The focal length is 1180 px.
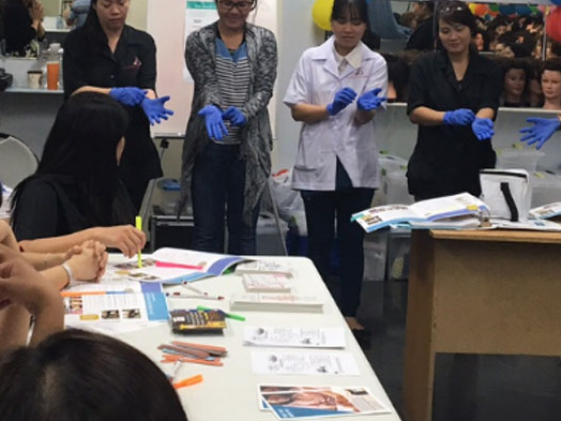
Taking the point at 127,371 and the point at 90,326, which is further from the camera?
the point at 90,326

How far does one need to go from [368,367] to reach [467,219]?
1458mm

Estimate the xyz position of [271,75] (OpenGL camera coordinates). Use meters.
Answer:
(-0.04, 0.58, -5.04)

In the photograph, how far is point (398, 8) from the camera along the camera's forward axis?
6.55 meters

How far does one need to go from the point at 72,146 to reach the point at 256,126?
1858mm

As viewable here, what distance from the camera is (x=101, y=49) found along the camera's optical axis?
4888 millimetres

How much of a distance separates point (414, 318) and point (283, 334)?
1579mm

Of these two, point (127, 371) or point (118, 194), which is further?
point (118, 194)

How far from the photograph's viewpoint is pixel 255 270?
326 centimetres

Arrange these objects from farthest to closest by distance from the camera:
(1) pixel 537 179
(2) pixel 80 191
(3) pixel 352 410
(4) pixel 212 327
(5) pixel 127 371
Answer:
(1) pixel 537 179, (2) pixel 80 191, (4) pixel 212 327, (3) pixel 352 410, (5) pixel 127 371

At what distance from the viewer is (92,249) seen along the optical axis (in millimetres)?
3028

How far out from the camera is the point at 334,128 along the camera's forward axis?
5073mm

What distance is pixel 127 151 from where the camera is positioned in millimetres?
4777

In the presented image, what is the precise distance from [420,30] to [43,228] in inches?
145

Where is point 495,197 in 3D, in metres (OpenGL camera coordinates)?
(0.72, 0.04, -3.98)

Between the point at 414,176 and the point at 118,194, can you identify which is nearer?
the point at 118,194

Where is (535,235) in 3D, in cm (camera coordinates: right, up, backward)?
(81, -8, -380)

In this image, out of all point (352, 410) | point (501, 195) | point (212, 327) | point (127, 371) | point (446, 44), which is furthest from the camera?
point (446, 44)

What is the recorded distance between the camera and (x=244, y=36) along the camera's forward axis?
5009mm

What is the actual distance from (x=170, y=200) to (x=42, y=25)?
1222 mm

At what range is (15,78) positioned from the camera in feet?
21.2

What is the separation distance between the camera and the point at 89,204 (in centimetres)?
335

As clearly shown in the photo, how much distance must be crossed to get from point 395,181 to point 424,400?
2595 mm
